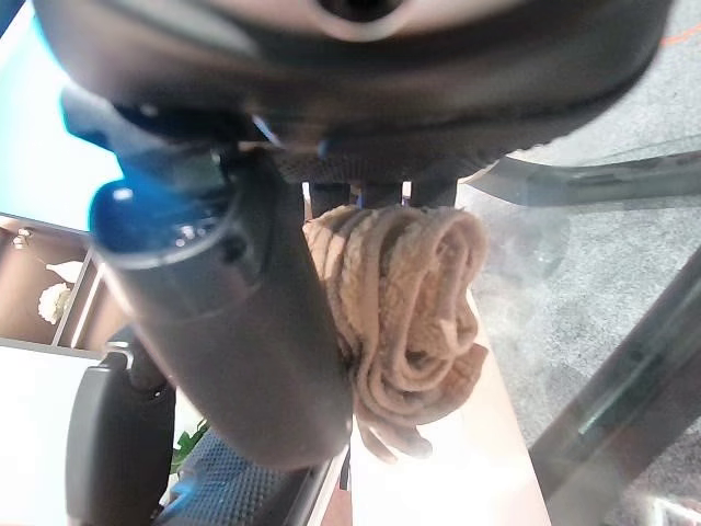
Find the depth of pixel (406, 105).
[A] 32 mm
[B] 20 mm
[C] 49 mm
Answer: C
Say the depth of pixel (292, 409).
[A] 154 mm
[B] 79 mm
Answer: B
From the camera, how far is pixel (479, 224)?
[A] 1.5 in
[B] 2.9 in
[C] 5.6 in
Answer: B
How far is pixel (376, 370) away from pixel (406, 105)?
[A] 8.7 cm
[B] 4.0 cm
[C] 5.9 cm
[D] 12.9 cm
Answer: C
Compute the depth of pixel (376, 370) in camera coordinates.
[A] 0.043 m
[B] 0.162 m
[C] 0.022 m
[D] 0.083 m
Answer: D
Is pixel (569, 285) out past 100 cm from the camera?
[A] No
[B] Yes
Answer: A
